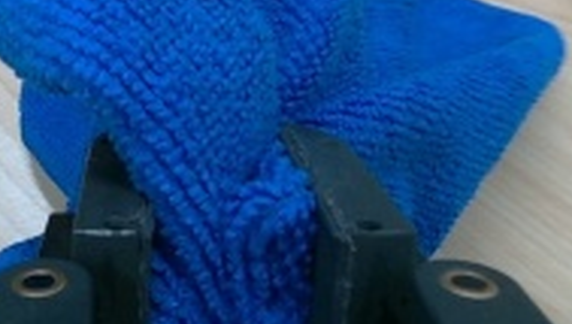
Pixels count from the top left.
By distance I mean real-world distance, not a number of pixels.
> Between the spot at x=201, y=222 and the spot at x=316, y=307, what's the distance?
2 centimeters.
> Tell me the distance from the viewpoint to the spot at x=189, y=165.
8 centimeters.
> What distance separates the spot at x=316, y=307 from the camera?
8 centimeters.
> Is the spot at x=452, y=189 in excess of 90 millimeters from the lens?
Yep.
